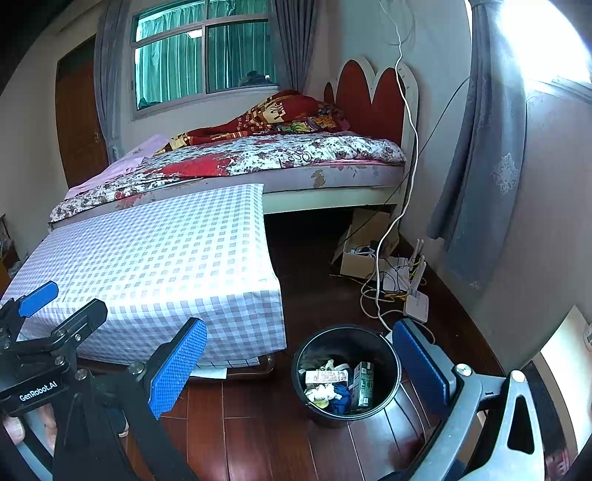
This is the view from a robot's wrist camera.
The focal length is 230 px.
[request] Give me the range from the camera to point (379,228). Measure in m. Round it.
[reply] Its depth is about 1.12 meters.
[request] Estimate the camera's range to point (280,299). Measure in m. Round it.
[reply] Its depth is about 0.39 meters.
[request] is point (362,172) more distant from the lens than point (383,330)
[reply] Yes
[request] What's the depth to point (143,226)? Measure in m. Round it.
[reply] 0.58 meters from the camera.
